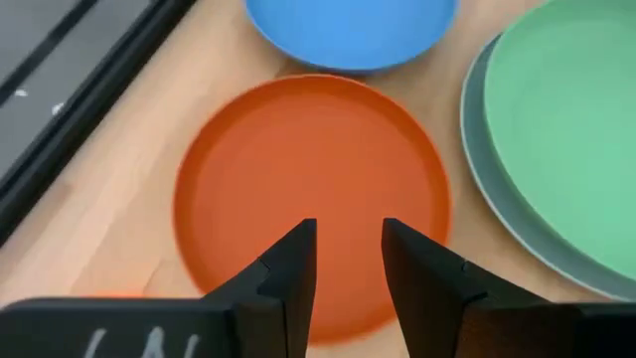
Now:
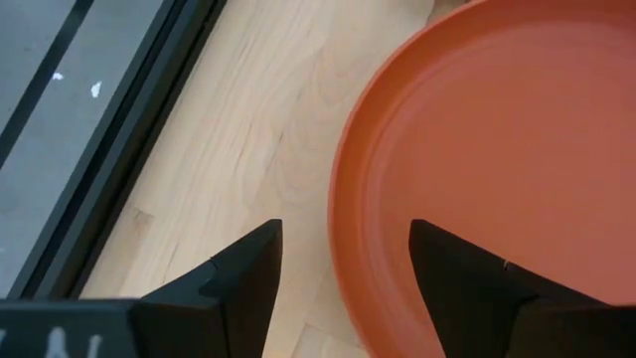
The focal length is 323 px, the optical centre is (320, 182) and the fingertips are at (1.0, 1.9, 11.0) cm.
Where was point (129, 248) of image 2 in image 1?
[55, 206]
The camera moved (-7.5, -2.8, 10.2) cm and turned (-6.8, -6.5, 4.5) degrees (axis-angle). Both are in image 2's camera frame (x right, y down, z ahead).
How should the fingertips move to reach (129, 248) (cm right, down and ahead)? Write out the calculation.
Match in image 1: (55, 206)
Lens distortion: small
Corrected for the turn = (55, 206) rotated by (6.8, 6.5, -4.5) degrees = (113, 185)
Disparity in y = 185 - 248 = -63 px
Pixels from centre = 185 - 182 = 3 px
Depth = (focal length * move down - pixels from centre * move ahead) / disparity = (323 * (-2.8) - 3 * 10.2) / (-63) = (-904.4 - 30.6) / (-63) = -935 / (-63) = 14.8 cm
Right of the camera ~ -8.9 cm
Down from the camera ~ 3.0 cm
Offset = (right, down, depth) - fingertips = (-8.9, 3.0, 14.8) - (1.0, 1.9, 11.0) = (-9.9, 1.1, 3.8) cm
Between the fingers? no
